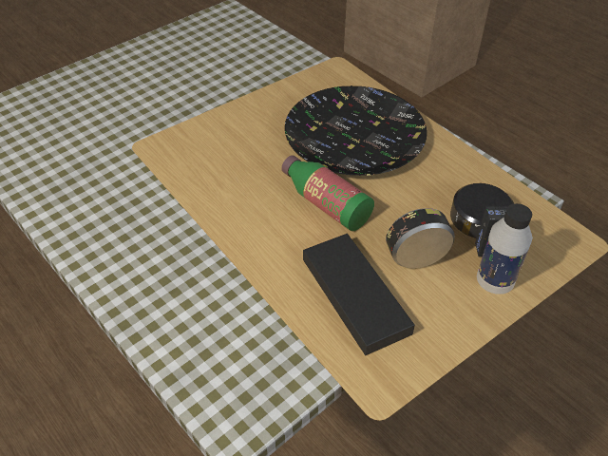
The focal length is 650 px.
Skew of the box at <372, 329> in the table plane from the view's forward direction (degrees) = 27 degrees
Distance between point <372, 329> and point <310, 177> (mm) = 250 mm
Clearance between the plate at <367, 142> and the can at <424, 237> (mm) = 135 mm
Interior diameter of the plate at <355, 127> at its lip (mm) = 222 mm
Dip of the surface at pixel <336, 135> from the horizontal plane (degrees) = 0 degrees
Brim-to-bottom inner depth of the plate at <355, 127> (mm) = 20 mm
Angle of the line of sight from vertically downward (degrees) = 43 degrees
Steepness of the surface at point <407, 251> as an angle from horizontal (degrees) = 90 degrees
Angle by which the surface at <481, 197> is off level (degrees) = 0 degrees
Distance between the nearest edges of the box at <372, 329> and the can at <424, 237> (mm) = 29 mm
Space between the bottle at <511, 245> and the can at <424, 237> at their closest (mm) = 40 mm
